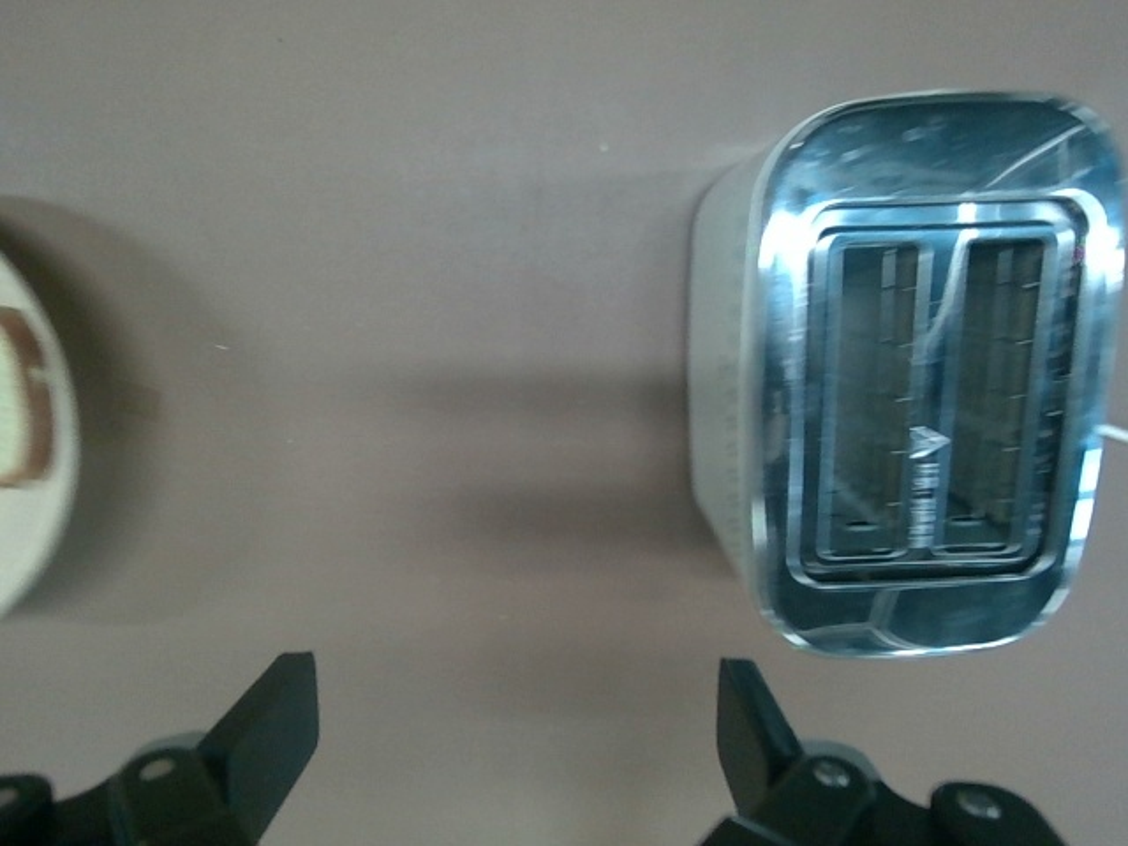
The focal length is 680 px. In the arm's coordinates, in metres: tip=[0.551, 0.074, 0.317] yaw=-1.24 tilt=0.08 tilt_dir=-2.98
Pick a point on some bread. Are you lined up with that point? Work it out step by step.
Bread: pixel (25, 392)
Where the gripper would land: (554, 422)
Offset right in the image ≈ -0.343 m
Offset up in the image ≈ 0.031 m
Image right, in the arm's axes = (cos(yaw), sin(yaw)) = (cos(-1.24), sin(-1.24)) = (0.325, -0.946)
Image up, in the arm's axes = (-sin(yaw), cos(yaw)) = (0.946, 0.325)
Move = offset right × image right + offset up × image up = -0.343 × (0.325, -0.946) + 0.031 × (0.946, 0.325) = (-0.082, 0.335) m
Target = tip + move = (0.551, 0.074) + (-0.082, 0.335) = (0.469, 0.409) m
Distance to move = √((-0.082)² + 0.335²) = 0.345 m
Lined up (within 0.02 m)? 0.345 ≥ 0.02, so no
